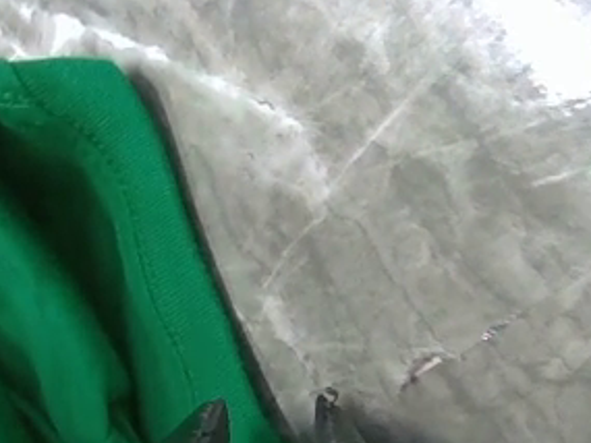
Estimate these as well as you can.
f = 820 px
**Which sits closer to the camera, the green t-shirt near (x=36, y=224) or the point at (x=523, y=73), in this frame?
Options: the point at (x=523, y=73) | the green t-shirt near (x=36, y=224)**
the point at (x=523, y=73)

**What margin of depth does the point at (x=13, y=185) have over the point at (x=241, y=379)?
Options: 1.5 cm | 3.2 cm**
3.2 cm

**Depth of the point at (x=457, y=313) from the viewer?
Options: 3.2 cm | 12.6 cm | 6.4 cm**
12.6 cm

**For this image, determine the depth of the point at (x=303, y=104).
Options: 14.5 cm | 10.1 cm | 20.9 cm**
14.5 cm

**depth from camera for the point at (x=575, y=168)
Options: 22.1 cm | 11.1 cm**
11.1 cm

**How far does the camera sit from the point at (x=94, y=125)?
Options: 26.4 cm | 17.7 cm**
17.7 cm

